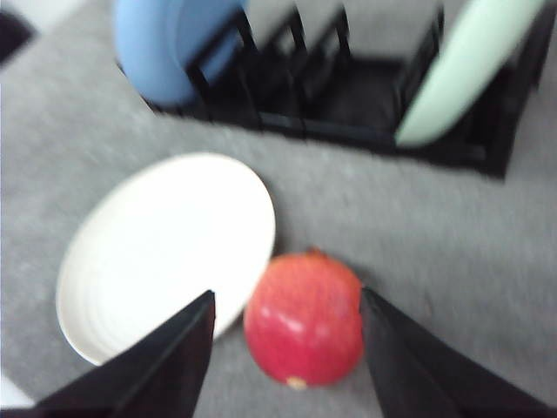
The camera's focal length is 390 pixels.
### Which one's nearer, pixel (471, 50) or pixel (239, 124)?
a: pixel (471, 50)
b: pixel (239, 124)
a

### pixel (375, 223) further than 30 inches from cam
a: Yes
b: No
b

### So how far away from us is pixel (356, 227) in this picture?
a: 12.4 inches
b: 6.7 inches
a

### Looking at this photo, what's the depth of pixel (534, 127)?
a: 12.5 inches
b: 17.7 inches
a

### Is pixel (23, 77) nearer the camera than pixel (321, 111), or is it the reverse?
a: pixel (321, 111)
b: pixel (23, 77)
a

### Measure pixel (534, 127) to pixel (375, 223), straight line.
a: 3.4 inches
b: 5.9 inches
b

